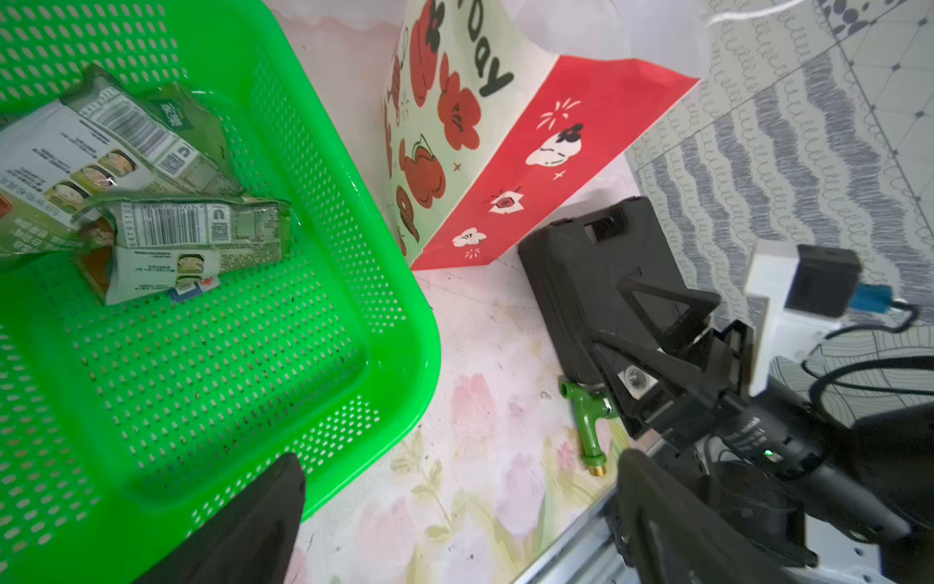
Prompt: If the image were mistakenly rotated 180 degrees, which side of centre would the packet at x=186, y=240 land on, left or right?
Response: Right.

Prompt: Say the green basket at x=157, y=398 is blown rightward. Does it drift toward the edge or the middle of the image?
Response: The middle.

